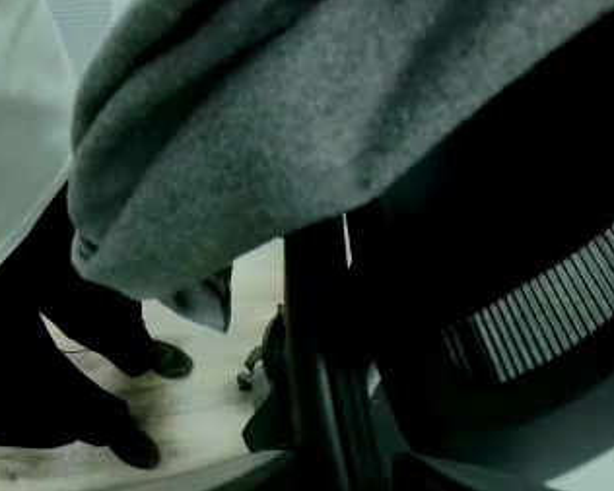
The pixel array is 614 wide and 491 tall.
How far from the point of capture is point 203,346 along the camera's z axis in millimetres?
1171

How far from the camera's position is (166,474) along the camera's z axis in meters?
0.810

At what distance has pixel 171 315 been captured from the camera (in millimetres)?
1229

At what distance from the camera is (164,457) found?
2.788ft

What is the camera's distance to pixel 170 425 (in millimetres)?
929

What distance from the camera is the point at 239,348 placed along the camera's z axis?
120.7 cm
